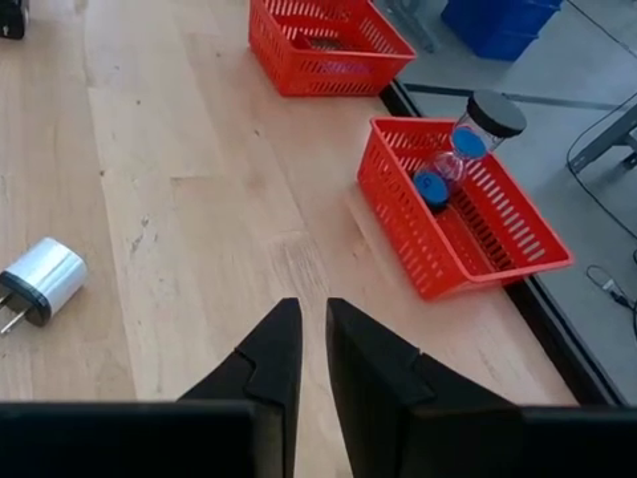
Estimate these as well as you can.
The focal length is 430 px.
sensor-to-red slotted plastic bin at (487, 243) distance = 362 mm
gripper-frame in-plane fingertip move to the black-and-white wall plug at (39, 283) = left by 127 mm and down by 38 mm
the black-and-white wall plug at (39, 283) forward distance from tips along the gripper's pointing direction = 96 mm
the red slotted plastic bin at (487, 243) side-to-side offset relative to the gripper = right by 171 mm
